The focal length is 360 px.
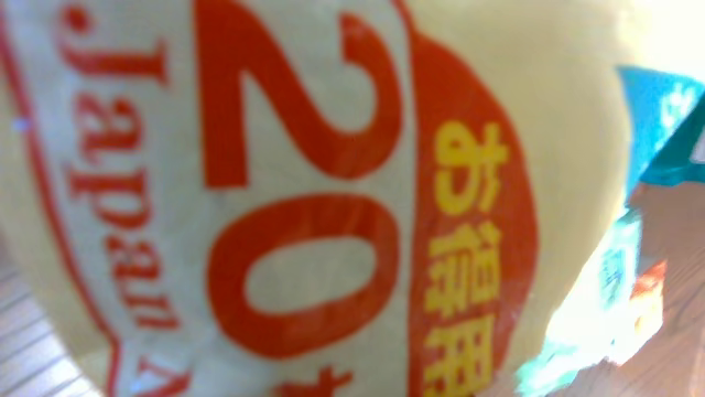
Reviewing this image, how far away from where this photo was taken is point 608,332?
22.8cm

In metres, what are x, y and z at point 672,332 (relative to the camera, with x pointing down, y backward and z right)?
(0.149, -0.391, 0.357)

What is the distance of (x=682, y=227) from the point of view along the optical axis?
33.2 centimetres

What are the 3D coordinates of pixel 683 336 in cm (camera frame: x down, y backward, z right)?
(16.3, -41.4, 39.0)

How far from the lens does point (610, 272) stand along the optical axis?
208 mm

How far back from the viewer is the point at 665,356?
400 millimetres

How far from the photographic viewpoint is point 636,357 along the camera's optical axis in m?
0.354

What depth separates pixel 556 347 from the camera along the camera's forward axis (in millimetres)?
202

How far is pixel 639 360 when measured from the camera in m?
0.362

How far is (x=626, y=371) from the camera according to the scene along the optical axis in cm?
35.0

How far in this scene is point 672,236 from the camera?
326 millimetres

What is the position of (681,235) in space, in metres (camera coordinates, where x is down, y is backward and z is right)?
(0.036, -0.336, 0.315)
